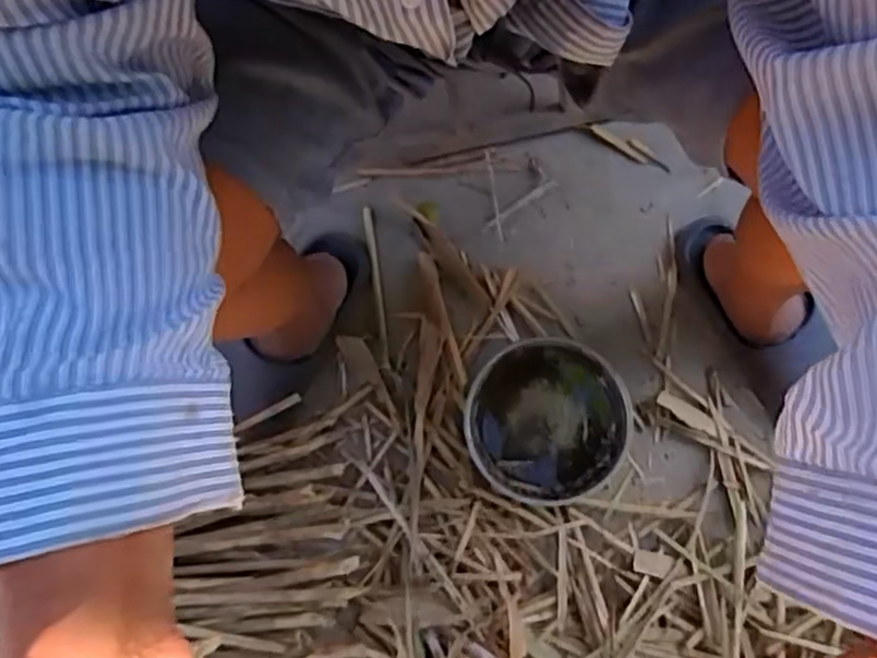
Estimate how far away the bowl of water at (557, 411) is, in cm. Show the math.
Edge pixels: (462, 421), (632, 421)
Physical size ≈ 17.1 cm
Apparent size = 632 − 462 = 170 px
Focal length ≈ 740 px
Distance from the camera = focal length × physical size ÷ apparent size = 740 × 17.1 ÷ 170 = 74.4 cm
